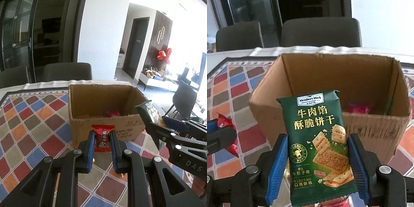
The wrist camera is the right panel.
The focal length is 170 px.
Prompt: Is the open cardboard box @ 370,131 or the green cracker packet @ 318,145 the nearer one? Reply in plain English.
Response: The green cracker packet is nearer.

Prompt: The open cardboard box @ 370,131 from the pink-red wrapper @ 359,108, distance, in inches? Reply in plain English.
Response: I get 5.5 inches.

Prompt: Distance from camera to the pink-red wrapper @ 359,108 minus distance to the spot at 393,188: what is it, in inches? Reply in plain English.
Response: Around 11.0 inches, I think.

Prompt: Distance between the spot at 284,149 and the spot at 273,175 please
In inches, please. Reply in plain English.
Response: approx 1.0 inches

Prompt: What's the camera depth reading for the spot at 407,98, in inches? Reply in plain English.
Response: That's 7.7 inches.

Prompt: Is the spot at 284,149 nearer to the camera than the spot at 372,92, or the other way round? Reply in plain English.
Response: The closer one is the spot at 284,149.

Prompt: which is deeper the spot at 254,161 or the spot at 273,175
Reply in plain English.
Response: It's the spot at 254,161.

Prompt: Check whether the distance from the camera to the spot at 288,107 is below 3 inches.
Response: Nope

